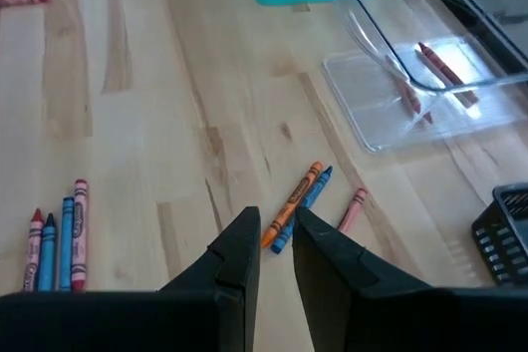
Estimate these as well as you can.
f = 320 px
Query: How far is the pink crayon near (79, 242) in front of your fingers, counting only the gripper's forward direction in cm?
Result: 10.7 cm forward.
Query: Horizontally speaking, is the blue crayon near (309, 198) right of the tool tip? Return a boolean.
Result: True
Query: left or right of the gripper, the orange crayon near (285, 213)?
Result: Right, I think.
Query: Does the pink crayon near (79, 242) lie left or right of the jaws?
Result: Left, judging by the image.
Query: In gripper-forward terms, how far away is the blue crayon near (309, 198) from the tips in cm?
Result: Approximately 14.5 cm.
